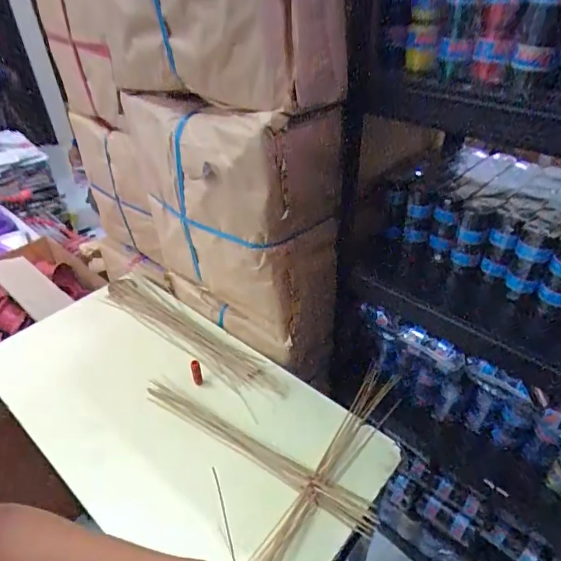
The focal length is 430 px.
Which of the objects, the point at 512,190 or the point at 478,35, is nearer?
the point at 478,35

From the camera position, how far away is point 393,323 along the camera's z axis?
89.4cm

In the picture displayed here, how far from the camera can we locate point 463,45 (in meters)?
0.553

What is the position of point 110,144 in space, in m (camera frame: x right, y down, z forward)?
(-0.414, -0.332, 1.054)

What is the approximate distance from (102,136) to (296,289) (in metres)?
0.680

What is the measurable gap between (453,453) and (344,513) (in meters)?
0.426

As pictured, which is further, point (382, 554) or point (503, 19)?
point (382, 554)

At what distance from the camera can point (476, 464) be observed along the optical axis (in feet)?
3.040

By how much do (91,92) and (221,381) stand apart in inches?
29.12

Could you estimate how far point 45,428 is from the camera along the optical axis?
776 millimetres

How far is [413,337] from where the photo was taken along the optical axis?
33.20 inches

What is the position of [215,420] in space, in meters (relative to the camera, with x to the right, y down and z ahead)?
(-0.117, 0.252, 0.779)

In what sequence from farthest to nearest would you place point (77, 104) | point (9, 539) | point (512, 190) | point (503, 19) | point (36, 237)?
point (36, 237), point (77, 104), point (512, 190), point (503, 19), point (9, 539)

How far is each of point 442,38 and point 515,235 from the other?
1.067 ft

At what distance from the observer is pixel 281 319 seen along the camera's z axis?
0.805m

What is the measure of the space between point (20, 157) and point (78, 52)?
1694mm

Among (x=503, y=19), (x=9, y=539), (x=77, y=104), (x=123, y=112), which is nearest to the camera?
(x=9, y=539)

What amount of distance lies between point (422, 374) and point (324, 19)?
69.3cm

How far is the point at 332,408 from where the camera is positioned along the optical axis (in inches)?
30.17

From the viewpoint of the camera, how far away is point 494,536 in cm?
94.7

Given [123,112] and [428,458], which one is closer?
[123,112]

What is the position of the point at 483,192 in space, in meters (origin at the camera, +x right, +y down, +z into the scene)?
(0.368, -0.159, 0.782)

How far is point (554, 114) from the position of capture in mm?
552
